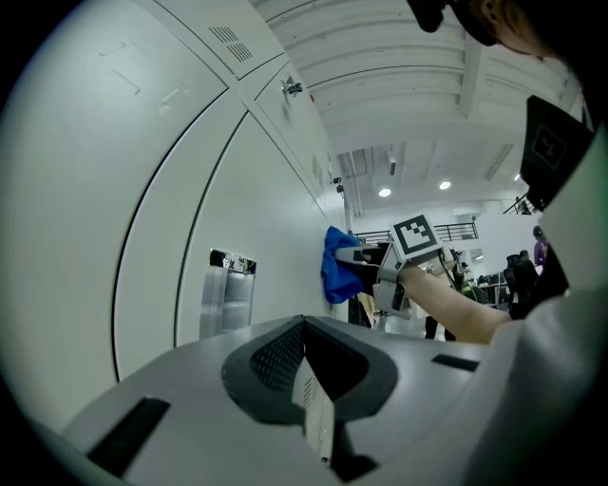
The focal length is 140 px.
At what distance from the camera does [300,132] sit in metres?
0.25

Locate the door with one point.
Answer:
(140, 189)

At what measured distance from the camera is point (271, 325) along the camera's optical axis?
0.09 metres

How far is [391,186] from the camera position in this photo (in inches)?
181.34

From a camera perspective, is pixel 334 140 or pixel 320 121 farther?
pixel 334 140

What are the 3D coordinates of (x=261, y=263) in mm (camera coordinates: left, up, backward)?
(36, -17, -124)

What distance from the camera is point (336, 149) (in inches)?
58.26

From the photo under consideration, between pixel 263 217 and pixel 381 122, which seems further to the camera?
pixel 381 122

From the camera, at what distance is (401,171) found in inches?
156.20

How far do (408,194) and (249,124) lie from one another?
618.8 cm

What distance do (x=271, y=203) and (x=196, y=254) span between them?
3.65 inches

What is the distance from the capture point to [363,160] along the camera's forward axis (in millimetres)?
4188

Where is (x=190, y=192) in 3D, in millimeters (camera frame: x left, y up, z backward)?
(67, 31, -69)

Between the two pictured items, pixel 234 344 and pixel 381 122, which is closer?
pixel 234 344

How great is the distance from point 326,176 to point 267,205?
33.2 centimetres

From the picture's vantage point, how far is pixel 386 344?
60 mm

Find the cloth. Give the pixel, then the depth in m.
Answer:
(337,267), 0.275 m

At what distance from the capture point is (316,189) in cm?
29.8

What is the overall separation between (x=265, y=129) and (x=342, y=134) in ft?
5.64
